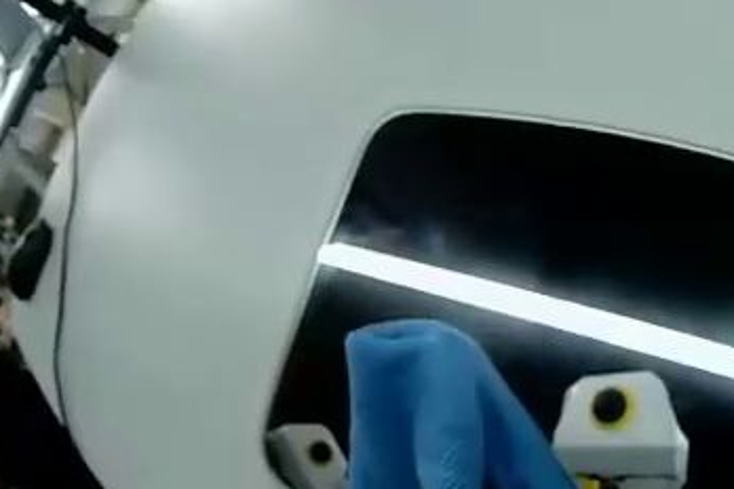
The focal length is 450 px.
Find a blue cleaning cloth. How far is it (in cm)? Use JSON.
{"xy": [441, 433], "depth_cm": 11.2}
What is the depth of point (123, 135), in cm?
31.5
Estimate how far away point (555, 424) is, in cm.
12.6
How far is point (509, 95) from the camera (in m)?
0.16
